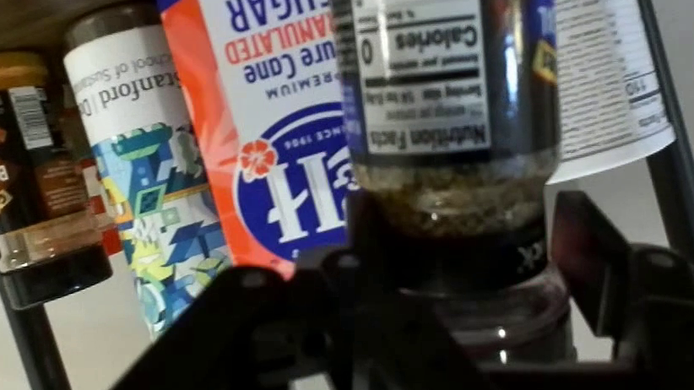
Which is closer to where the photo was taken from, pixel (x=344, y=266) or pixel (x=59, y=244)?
pixel (x=344, y=266)
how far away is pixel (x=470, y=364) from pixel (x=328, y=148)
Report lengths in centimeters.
~15.6 centimeters
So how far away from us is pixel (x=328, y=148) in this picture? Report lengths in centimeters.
Pixel (x=328, y=148) sits about 23.8 centimeters away.
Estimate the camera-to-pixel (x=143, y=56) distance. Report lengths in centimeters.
31.2 centimeters from the camera.
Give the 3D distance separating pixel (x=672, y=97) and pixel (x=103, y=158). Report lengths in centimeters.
Around 36.8 centimeters.
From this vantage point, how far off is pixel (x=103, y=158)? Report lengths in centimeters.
32.4 centimeters or so.
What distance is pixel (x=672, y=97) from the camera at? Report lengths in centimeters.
Its depth is about 42.2 centimeters.
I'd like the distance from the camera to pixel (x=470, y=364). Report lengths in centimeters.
It's 8.9 centimeters away.
